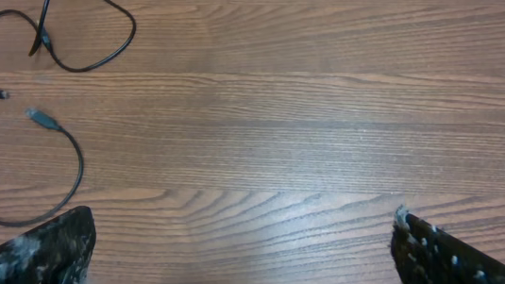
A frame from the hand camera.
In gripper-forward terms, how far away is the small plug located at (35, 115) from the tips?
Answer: 28.9 cm
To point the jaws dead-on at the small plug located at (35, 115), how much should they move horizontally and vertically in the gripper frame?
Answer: 27.9 cm to the left / 10.1 cm down
